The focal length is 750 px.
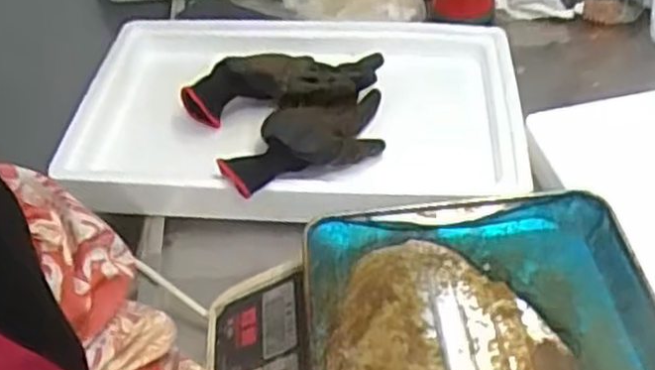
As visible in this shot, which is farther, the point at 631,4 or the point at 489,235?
the point at 631,4

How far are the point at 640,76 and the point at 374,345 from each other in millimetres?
657

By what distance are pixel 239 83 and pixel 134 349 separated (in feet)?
1.410

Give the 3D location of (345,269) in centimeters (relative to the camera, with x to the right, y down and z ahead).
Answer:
(1.3, 6.4, 56.5)

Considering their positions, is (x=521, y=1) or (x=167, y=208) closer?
(x=167, y=208)

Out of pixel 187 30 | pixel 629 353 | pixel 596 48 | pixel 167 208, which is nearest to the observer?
pixel 629 353

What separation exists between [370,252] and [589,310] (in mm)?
161

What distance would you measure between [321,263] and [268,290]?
0.063 metres

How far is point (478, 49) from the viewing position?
0.844 m

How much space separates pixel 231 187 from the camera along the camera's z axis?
2.251 ft

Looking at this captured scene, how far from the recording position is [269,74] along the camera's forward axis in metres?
0.762

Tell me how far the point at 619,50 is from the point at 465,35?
0.238 metres

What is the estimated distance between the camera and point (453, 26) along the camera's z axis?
0.880 metres

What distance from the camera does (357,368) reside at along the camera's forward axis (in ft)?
1.651

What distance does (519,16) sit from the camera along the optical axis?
96.5cm

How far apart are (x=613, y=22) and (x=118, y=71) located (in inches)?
24.01

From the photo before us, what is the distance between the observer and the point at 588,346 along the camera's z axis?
502 millimetres

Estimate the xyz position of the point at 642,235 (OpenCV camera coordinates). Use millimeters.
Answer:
(368, 59, 882)

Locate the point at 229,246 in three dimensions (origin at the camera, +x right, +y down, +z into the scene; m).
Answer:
(-0.097, 0.061, 0.743)

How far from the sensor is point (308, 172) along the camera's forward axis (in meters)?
0.717

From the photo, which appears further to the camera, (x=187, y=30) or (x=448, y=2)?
(x=448, y=2)

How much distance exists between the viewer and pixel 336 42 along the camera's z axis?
0.847m

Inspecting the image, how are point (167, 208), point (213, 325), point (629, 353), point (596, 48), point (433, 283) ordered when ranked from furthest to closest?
point (596, 48) > point (167, 208) > point (213, 325) > point (433, 283) > point (629, 353)
